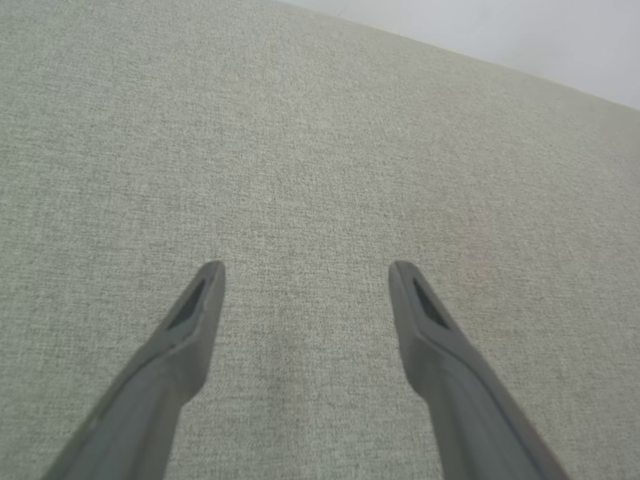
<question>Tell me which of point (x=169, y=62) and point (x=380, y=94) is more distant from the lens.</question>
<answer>Point (x=380, y=94).</answer>
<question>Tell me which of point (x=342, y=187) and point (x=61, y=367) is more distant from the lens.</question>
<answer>Point (x=342, y=187).</answer>
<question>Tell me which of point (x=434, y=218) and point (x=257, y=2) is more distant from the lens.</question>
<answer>Point (x=257, y=2).</answer>
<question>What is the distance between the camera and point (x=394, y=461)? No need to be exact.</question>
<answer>15 cm.</answer>
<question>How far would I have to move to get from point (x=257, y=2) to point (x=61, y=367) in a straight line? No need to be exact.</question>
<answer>31 cm.</answer>
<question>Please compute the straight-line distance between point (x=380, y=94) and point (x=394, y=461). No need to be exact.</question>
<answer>22 cm.</answer>
